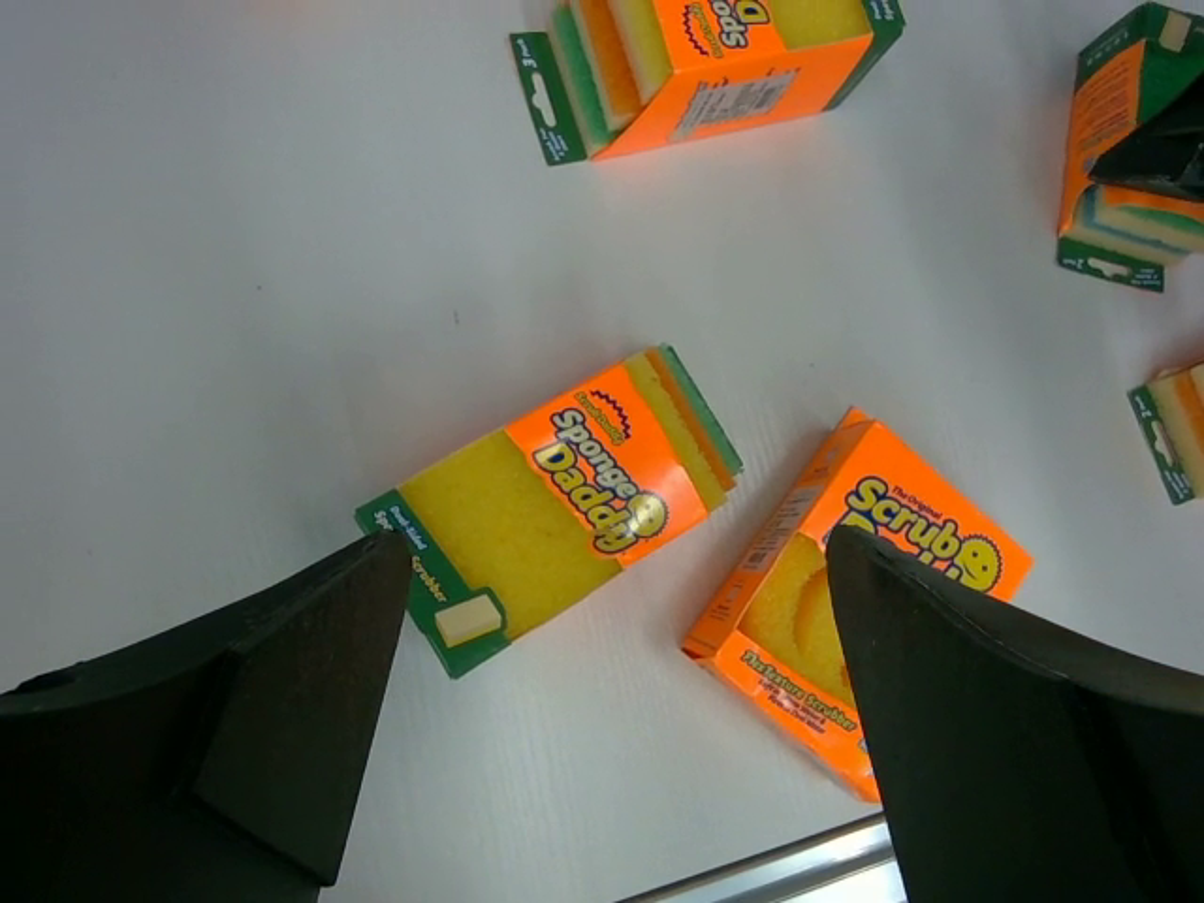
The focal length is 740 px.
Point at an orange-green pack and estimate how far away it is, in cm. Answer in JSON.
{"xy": [704, 66], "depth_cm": 30.3}
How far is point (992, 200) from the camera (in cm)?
40.2
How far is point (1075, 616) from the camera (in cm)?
38.7
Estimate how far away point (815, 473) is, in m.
0.345
